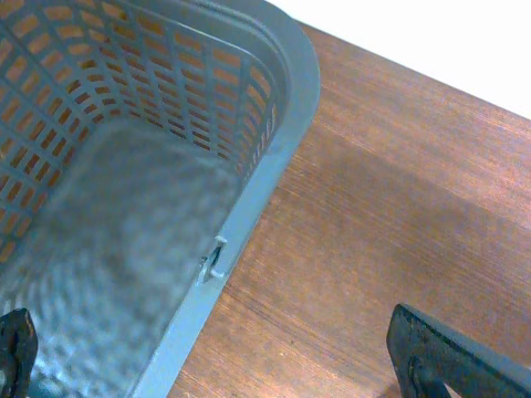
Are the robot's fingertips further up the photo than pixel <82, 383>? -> Yes.
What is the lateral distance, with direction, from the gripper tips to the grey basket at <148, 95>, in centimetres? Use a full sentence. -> Compared with the fingertips, the grey basket at <148, 95> sits off to the side by 7.7 centimetres to the left.
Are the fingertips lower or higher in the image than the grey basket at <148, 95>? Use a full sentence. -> In the image, the fingertips appear lower than the grey basket at <148, 95>.
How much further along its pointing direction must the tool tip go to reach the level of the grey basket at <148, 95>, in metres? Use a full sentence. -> Depth-wise, along the approach, the grey basket at <148, 95> lies in front of the fingers by 0.358 metres.
